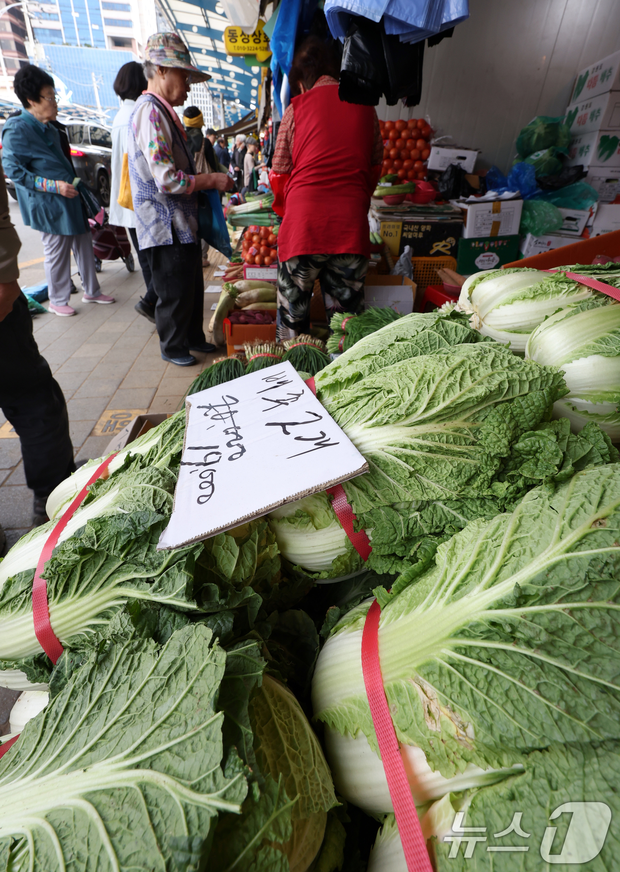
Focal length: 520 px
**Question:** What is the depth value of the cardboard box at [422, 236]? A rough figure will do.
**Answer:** around 3.1 m

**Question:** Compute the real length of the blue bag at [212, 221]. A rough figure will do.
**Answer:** around 0.4 m

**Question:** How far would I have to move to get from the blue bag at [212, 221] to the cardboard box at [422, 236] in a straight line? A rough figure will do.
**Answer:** around 1.2 m

